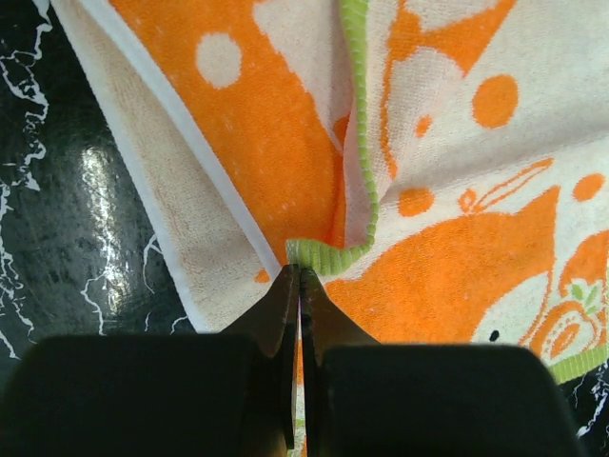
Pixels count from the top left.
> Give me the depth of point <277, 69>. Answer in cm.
About 14.5 cm.
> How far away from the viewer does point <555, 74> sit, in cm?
Approximately 18.1 cm.
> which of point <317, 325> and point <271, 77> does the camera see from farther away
Point <271, 77> is the more distant one.
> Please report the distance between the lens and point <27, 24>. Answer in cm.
12.1 cm, roughly.
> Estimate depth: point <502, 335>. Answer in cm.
That's 22.6 cm.
